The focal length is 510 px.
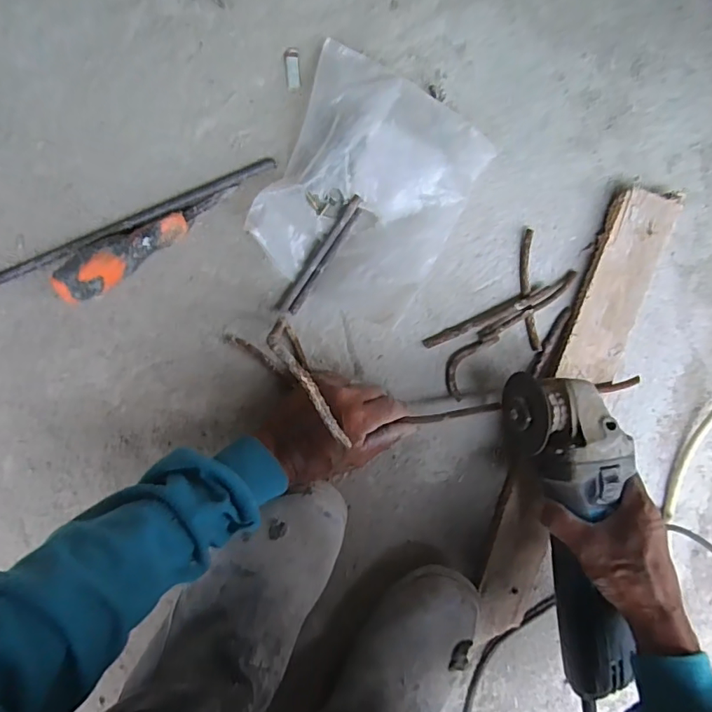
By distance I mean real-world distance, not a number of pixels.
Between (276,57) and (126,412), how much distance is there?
0.332 m

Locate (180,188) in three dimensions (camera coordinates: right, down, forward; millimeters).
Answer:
(-149, -142, 431)

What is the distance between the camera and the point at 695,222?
1.656 ft

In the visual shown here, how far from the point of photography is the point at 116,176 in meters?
0.421

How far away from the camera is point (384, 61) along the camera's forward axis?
446 mm

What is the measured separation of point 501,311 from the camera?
1.564ft

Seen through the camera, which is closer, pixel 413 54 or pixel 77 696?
pixel 77 696

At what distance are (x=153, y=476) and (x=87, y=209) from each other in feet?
0.742

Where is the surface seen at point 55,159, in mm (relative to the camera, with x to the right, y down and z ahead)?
(-244, -160, 411)

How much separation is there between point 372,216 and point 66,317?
10.80 inches

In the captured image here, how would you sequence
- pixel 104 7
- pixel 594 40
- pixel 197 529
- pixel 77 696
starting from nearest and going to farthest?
pixel 77 696
pixel 197 529
pixel 104 7
pixel 594 40

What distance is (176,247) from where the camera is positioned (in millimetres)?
434

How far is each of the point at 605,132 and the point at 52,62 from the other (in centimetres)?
48.5

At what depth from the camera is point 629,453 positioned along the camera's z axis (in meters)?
0.414

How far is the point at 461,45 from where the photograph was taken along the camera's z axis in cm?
45.5

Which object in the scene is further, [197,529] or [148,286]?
[148,286]

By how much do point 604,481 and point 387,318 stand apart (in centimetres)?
22.0

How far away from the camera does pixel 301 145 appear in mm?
431

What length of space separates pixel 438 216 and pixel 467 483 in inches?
10.06

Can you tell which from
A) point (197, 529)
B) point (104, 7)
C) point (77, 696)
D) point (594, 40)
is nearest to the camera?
point (77, 696)

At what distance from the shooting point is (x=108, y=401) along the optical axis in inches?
17.22

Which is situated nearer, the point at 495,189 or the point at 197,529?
the point at 197,529

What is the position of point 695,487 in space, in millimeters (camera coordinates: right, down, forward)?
(357, 138, 533)
